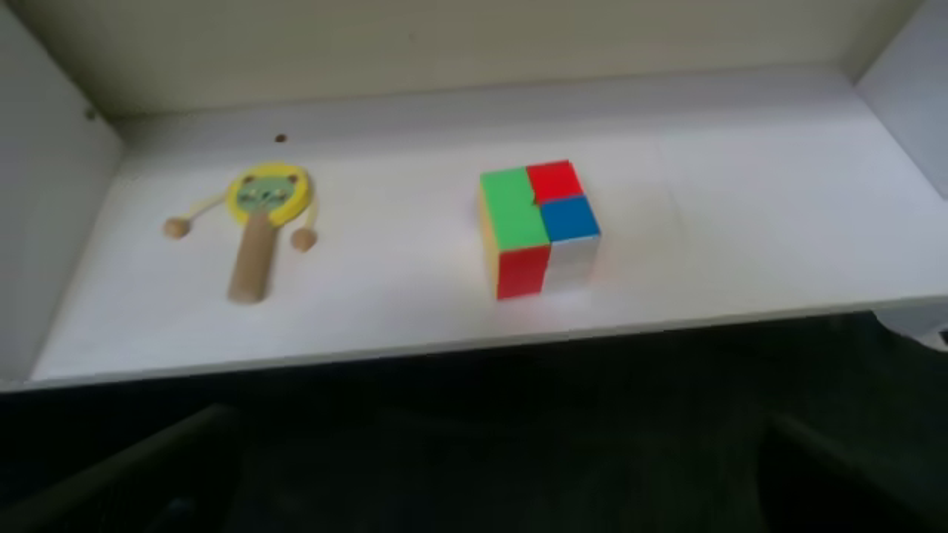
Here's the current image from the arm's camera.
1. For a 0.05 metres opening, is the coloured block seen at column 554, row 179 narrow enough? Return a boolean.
True
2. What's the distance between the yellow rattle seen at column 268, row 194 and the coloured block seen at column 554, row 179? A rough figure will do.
0.18 metres
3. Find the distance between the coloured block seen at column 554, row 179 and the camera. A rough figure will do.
0.25 metres
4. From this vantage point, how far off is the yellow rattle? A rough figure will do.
0.30 metres
